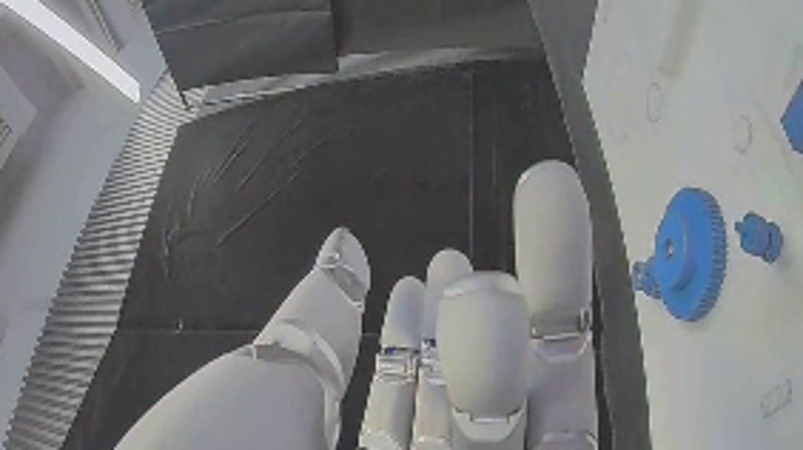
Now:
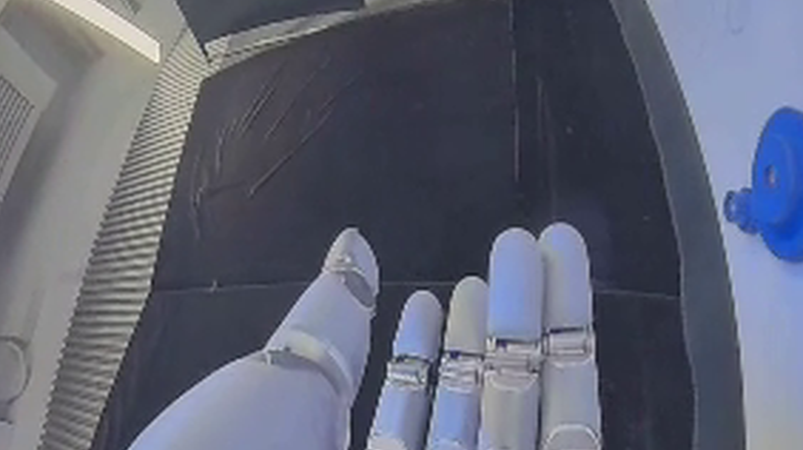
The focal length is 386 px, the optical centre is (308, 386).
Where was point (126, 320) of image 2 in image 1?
[91, 355]
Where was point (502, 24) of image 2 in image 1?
[464, 95]
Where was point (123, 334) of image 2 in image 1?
[87, 369]
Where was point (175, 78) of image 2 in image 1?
[152, 121]
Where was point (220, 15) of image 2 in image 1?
[201, 65]
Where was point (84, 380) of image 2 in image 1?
[44, 411]
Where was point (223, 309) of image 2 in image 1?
[188, 351]
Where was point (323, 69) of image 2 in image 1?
[294, 128]
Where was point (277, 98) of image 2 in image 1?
[249, 151]
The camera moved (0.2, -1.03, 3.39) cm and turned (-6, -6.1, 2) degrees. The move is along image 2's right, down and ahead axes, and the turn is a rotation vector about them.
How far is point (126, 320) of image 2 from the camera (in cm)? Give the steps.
Match in image 1: (91, 355)
Lens distortion: too large to triangulate
Depth ≈ 118.7 cm
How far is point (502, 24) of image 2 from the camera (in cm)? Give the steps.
Match in image 1: (464, 95)
Lens distortion: too large to triangulate
Depth ≈ 74.8 cm
